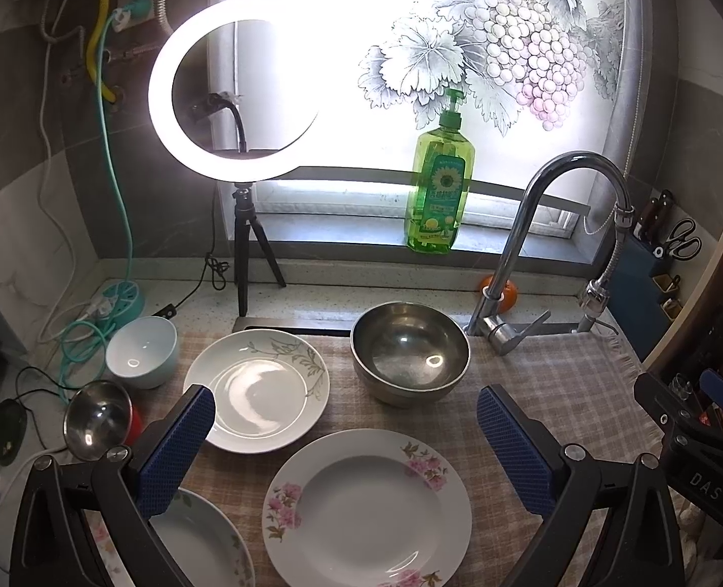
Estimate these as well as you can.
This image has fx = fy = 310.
The checked cloth at x=555, y=374 appears at a camera distance of 41 centimetres.
Of the tripod at x=242, y=205 and the spot at x=554, y=269, the lower depth value goes to the tripod at x=242, y=205.
The camera sees the small steel bowl at x=97, y=418 at a depth of 26 centimetres.
As far as I can tell, the large steel bowl at x=411, y=352 is 40 centimetres from the camera.
When the green soap bottle at x=438, y=187 and the pale blue bowl at x=142, y=352 are compared by camera distance, the farther is the green soap bottle.
